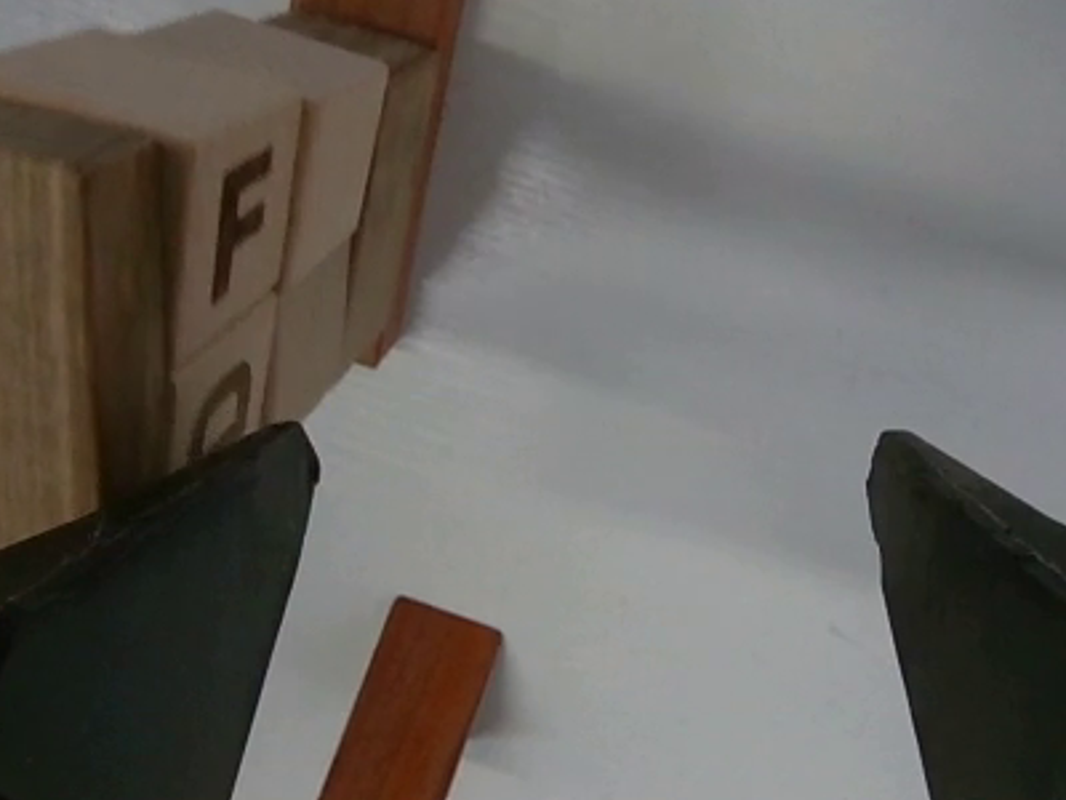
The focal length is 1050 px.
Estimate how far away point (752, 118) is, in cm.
20.7
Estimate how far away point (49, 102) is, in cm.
11.3
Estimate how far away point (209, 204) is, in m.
0.120
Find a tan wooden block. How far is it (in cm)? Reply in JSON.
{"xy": [225, 126], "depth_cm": 12.0}
